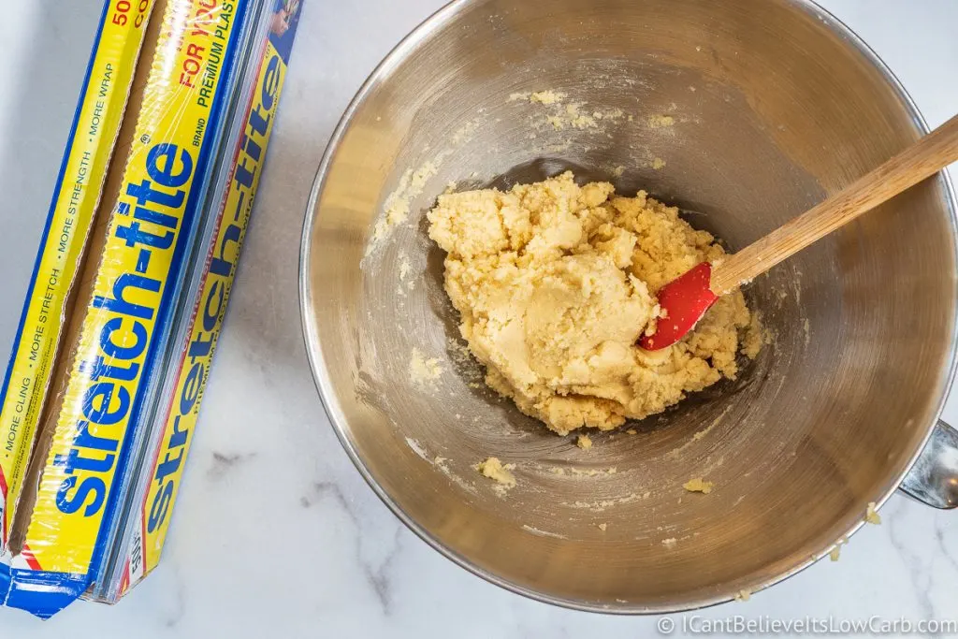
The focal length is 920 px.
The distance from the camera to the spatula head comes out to 37.1 centimeters.
